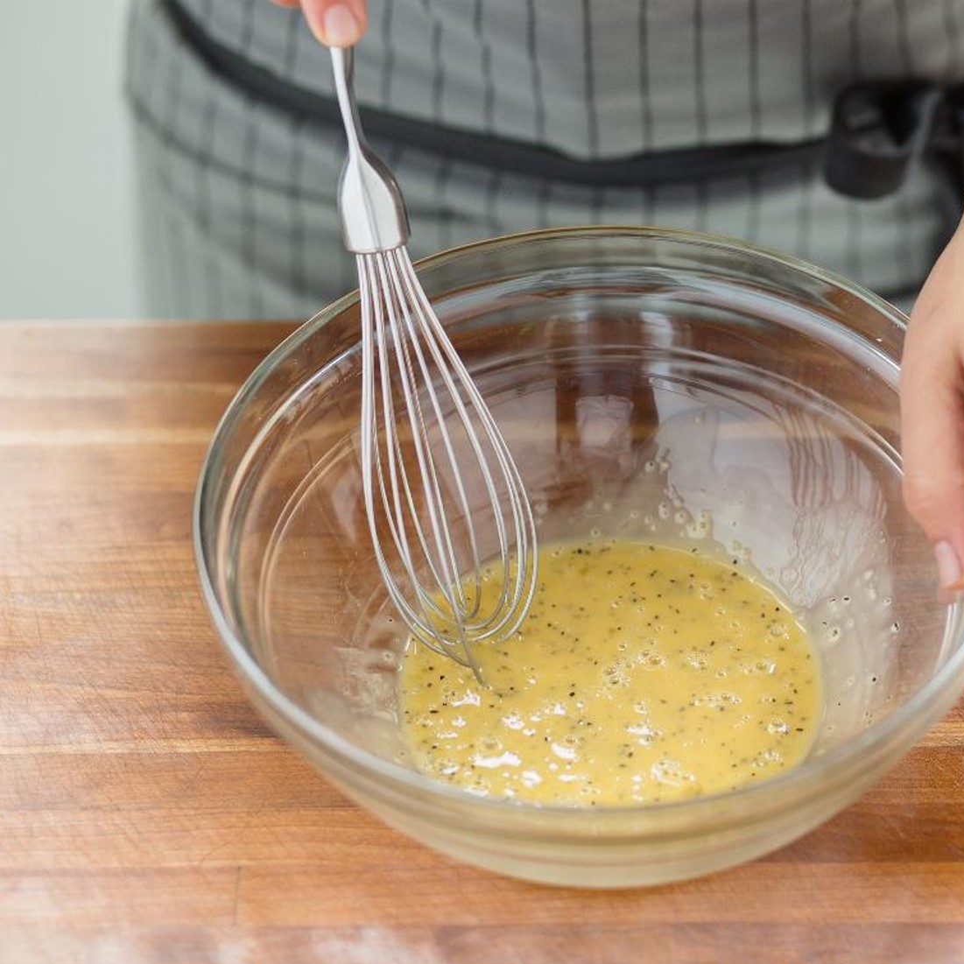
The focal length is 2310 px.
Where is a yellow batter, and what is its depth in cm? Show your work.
Pixel: (620, 685)
Edge pixels: (405, 721), (809, 655)
Apparent size = sqrt((809 - 405)^2 + (721 - 655)^2) = 409 px
Real size: about 12.9 cm
Depth = focal length * real size / apparent size = 2310 * 12.9 / 409 = 72.9 cm
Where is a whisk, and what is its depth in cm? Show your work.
Pixel: (425, 433)
Edge pixels: (331, 48), (479, 675)
Apparent size = sqrt((479 - 331)^2 + (675 - 48)^2) = 644 px
Real size: about 21.2 cm
Depth = focal length * real size / apparent size = 2310 * 21.2 / 644 = 76.0 cm
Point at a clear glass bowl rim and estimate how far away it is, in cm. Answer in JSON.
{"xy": [501, 805], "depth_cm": 61.1}
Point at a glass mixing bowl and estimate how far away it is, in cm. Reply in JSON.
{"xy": [620, 456], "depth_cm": 80.5}
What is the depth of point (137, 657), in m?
0.75
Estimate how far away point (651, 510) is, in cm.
80.3
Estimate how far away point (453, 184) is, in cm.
87.4
